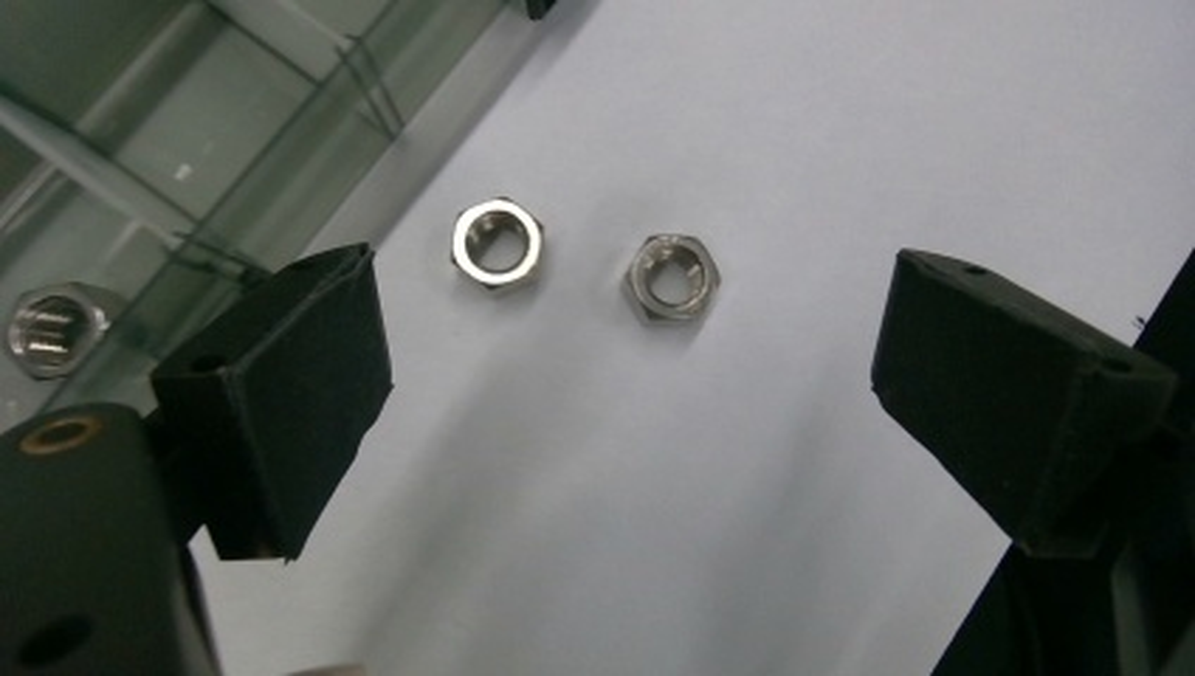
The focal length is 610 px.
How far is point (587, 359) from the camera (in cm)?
15.4
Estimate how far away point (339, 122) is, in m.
0.126
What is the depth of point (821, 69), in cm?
16.8
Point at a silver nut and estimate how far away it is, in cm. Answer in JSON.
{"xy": [669, 249], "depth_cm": 14.8}
